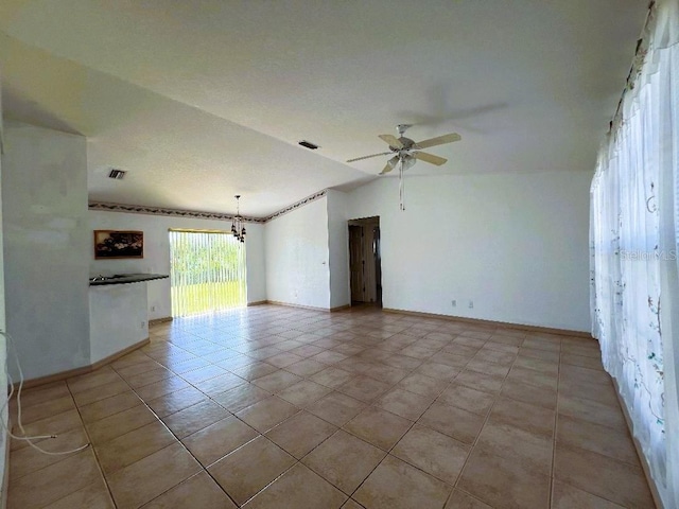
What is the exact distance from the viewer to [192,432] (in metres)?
2.18

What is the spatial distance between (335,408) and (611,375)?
9.07 feet

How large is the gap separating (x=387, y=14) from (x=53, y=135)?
3.91 metres

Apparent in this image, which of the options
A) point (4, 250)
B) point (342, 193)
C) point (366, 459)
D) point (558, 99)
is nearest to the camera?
point (366, 459)

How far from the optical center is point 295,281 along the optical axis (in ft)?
24.6

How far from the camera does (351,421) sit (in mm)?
2254

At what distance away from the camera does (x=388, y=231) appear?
20.8ft

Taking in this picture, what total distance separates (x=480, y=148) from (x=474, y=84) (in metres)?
1.71

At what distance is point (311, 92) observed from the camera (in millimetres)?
2504

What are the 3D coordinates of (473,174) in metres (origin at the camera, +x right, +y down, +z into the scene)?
(2.48, -1.48, 5.10)

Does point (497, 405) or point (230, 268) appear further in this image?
point (230, 268)

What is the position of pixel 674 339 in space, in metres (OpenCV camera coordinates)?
(1.32, 0.34, 1.08)

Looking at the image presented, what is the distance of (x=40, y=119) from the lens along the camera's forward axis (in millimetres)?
2957

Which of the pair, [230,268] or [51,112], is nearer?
[51,112]

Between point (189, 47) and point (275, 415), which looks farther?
point (275, 415)

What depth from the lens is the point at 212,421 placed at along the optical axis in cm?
231

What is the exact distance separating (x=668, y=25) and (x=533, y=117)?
1.68m

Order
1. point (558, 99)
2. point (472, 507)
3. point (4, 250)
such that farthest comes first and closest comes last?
point (4, 250), point (558, 99), point (472, 507)

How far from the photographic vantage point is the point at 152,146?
3770 mm

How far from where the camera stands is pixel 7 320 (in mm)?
2891

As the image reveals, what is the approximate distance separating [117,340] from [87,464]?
242cm

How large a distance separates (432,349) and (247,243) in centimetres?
587

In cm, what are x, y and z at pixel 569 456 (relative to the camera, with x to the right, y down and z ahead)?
(153, 134, 183)
